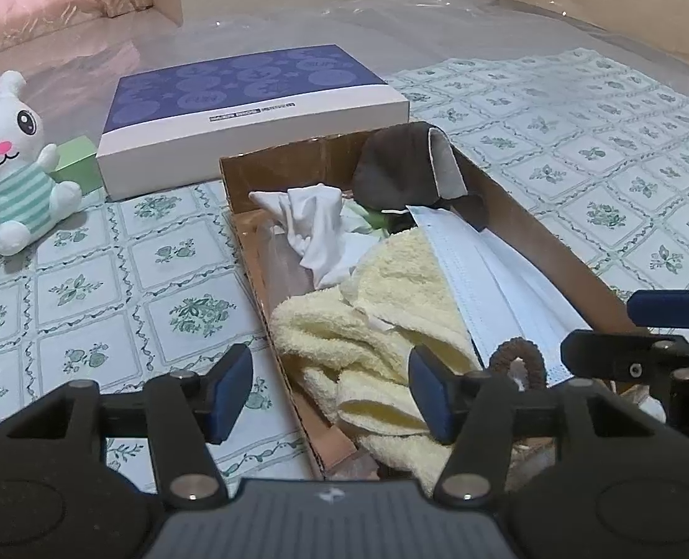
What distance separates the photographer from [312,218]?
35.3cm

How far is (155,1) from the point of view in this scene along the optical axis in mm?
1455

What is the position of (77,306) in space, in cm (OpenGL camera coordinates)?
(-22.7, -2.7, -35.0)

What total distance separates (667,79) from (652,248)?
2.670ft

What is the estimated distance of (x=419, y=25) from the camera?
99.8cm

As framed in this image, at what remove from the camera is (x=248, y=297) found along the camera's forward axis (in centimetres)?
36.2

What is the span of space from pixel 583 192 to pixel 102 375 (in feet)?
1.65

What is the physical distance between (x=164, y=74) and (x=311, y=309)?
0.52 metres

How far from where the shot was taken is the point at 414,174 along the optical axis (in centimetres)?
36.1

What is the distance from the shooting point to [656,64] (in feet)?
3.14

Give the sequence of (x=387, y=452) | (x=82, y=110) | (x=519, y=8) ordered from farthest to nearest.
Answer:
(x=519, y=8)
(x=82, y=110)
(x=387, y=452)

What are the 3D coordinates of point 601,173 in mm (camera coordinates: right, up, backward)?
(313, 123, -492)

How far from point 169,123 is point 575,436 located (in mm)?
499

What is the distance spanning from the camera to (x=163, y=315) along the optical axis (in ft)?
1.14

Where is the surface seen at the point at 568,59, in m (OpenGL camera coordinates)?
(0.510, 0.482, -0.870)

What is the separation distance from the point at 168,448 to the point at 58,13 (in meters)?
2.05

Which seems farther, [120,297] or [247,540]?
[120,297]

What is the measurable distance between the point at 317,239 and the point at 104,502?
284 millimetres

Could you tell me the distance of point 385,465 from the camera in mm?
241

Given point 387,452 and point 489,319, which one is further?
point 489,319

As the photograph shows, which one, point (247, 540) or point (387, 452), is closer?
point (247, 540)

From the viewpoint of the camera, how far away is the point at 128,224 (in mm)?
434

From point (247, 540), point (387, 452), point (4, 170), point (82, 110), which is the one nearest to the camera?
point (247, 540)
